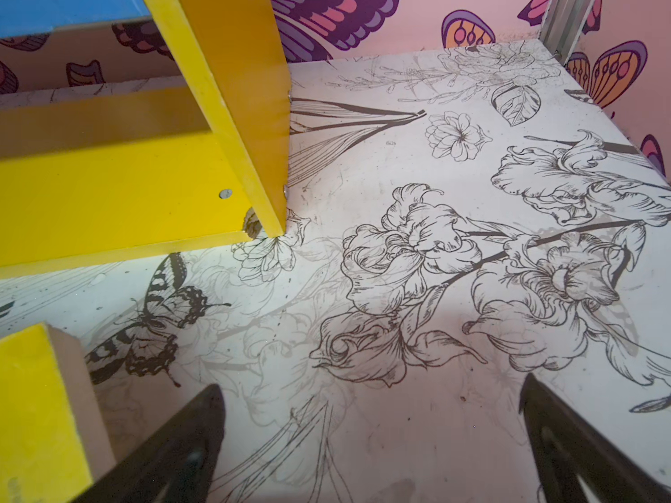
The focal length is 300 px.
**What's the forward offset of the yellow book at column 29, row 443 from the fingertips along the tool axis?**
6 mm

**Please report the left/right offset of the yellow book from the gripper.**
left: 125 mm

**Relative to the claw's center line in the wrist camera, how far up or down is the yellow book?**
down: 29 mm

